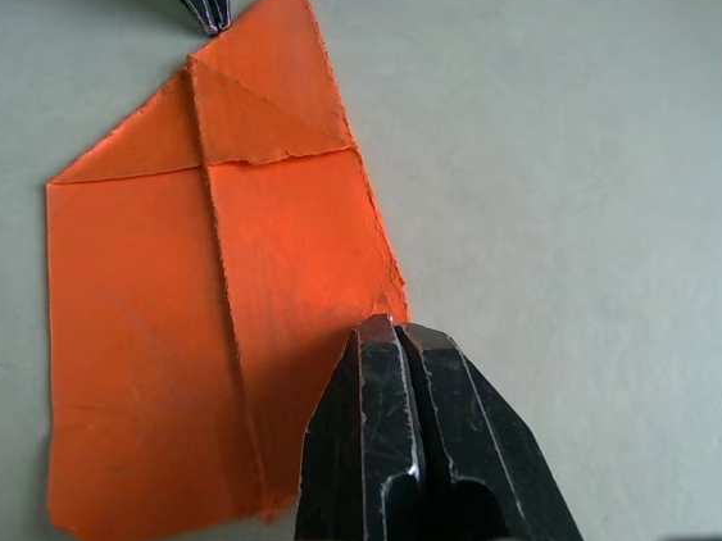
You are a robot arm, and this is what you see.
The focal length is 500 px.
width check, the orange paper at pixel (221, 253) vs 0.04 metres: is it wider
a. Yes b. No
a
